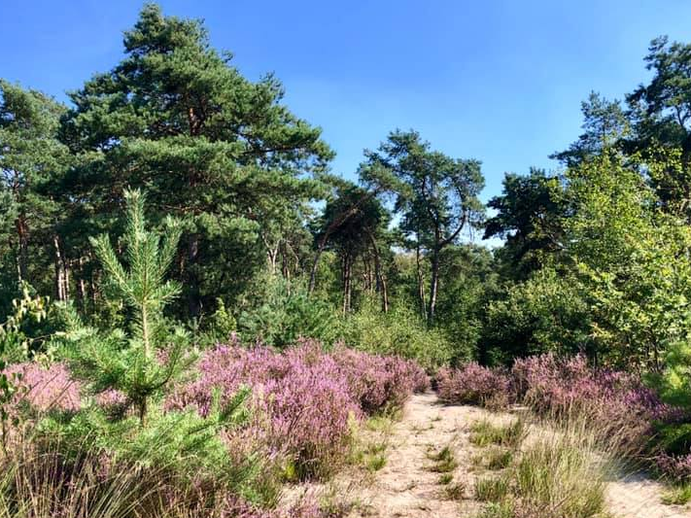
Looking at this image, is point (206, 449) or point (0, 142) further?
point (0, 142)

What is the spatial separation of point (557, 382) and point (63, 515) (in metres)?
6.14

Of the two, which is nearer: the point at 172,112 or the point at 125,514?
the point at 125,514

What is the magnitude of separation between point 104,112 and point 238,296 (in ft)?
24.6

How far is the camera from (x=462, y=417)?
253 inches

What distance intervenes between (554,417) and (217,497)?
4.49m

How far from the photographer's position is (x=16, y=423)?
8.38 feet

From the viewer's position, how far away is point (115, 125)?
13.8 metres

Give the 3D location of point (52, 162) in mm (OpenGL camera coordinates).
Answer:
(-13027, 4291, -20125)

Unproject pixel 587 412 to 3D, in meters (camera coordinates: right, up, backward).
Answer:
(2.81, -1.78, -5.01)

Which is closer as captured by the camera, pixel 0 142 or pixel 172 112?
pixel 172 112

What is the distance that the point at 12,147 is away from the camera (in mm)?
21746

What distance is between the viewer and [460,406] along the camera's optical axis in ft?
24.6

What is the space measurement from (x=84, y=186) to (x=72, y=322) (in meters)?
14.9

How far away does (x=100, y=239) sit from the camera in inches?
92.4

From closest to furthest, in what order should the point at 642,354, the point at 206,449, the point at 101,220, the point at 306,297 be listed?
1. the point at 206,449
2. the point at 642,354
3. the point at 306,297
4. the point at 101,220

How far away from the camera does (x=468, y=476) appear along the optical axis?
3.87 metres

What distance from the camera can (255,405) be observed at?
12.1 ft

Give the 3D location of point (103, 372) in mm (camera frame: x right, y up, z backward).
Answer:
(-1200, -565, -2233)

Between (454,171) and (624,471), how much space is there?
2371cm

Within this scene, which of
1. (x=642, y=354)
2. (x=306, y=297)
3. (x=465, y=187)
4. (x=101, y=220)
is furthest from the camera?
(x=465, y=187)

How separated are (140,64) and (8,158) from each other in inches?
376

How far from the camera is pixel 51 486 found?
227 cm
